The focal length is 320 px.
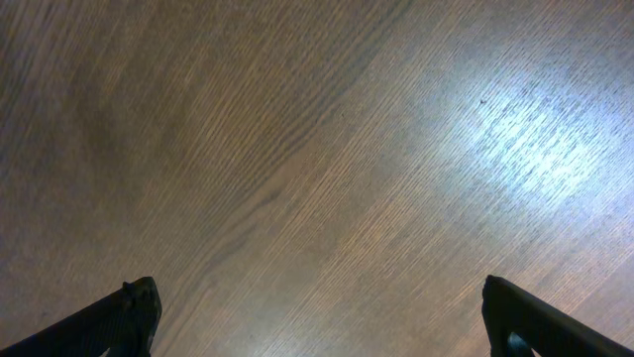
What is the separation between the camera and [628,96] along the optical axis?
0.23 metres

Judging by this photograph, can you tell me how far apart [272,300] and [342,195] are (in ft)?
0.36

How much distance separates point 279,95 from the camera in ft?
0.72

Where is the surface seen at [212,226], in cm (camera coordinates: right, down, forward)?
(-7.9, 3.8, 24.9)

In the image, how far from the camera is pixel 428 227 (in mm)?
257

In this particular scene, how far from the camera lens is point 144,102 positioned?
219 mm

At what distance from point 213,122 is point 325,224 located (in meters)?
0.11

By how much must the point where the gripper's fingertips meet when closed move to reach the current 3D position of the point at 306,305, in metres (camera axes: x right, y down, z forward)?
(-0.006, 0.076, 0.181)

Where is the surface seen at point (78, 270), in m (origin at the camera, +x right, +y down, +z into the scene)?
(-0.190, 0.075, 0.256)

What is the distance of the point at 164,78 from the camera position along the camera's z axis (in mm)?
215

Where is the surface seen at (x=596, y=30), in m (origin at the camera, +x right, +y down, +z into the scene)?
(0.192, -0.100, 0.216)

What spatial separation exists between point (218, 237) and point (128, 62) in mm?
138

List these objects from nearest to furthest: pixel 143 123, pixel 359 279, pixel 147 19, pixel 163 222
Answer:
pixel 147 19 → pixel 143 123 → pixel 163 222 → pixel 359 279

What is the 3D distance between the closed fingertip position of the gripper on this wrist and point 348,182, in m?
0.15

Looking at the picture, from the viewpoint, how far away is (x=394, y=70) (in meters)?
0.22

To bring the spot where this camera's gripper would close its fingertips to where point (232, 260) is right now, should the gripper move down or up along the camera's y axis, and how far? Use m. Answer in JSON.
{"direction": "down", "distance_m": 0.032}

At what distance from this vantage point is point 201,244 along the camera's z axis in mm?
254

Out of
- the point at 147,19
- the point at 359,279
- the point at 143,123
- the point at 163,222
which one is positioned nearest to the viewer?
the point at 147,19

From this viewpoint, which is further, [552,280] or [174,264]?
[552,280]

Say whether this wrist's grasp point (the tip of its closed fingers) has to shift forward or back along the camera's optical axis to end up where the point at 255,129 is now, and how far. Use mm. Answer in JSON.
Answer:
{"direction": "forward", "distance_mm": 133}

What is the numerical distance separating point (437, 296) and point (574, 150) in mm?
158

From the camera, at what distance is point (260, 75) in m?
0.22

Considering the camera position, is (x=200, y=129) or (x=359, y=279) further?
(x=359, y=279)

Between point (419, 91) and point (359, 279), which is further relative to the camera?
point (359, 279)

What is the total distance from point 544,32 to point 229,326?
33.0 cm

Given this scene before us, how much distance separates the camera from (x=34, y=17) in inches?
7.88

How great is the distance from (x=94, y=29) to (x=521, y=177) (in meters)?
0.32
